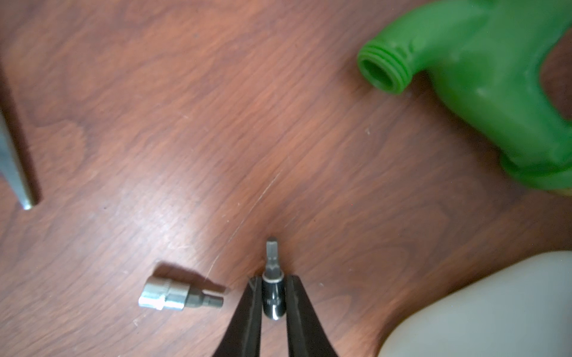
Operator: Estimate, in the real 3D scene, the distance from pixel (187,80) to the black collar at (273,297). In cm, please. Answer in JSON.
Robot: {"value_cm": 8.7}
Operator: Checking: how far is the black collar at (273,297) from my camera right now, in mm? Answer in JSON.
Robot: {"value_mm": 85}
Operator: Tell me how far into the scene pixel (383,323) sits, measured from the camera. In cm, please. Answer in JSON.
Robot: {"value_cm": 11.1}
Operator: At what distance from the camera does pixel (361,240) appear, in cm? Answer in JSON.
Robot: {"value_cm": 9.8}
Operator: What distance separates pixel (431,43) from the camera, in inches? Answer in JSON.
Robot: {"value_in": 2.5}
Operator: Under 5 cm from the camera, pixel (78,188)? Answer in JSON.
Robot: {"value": false}
